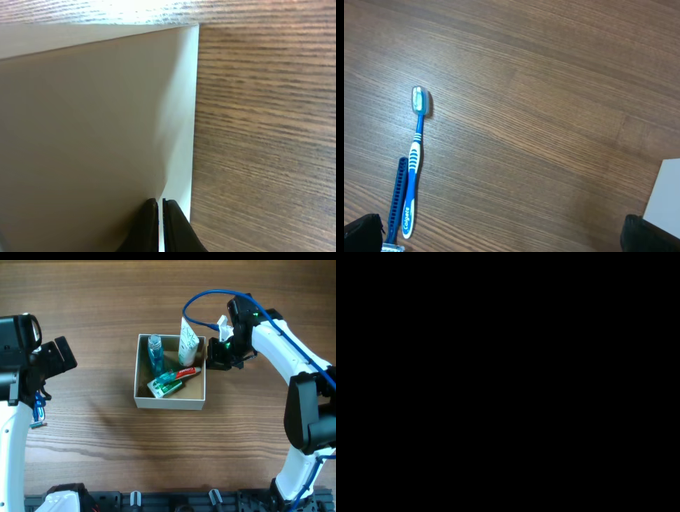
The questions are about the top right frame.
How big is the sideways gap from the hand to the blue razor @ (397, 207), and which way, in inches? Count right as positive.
-5.0
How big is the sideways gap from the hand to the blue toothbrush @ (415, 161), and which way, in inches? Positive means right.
-4.3
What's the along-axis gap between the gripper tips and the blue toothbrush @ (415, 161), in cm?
19.3
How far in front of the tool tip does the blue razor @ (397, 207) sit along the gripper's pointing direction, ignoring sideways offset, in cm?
16.3
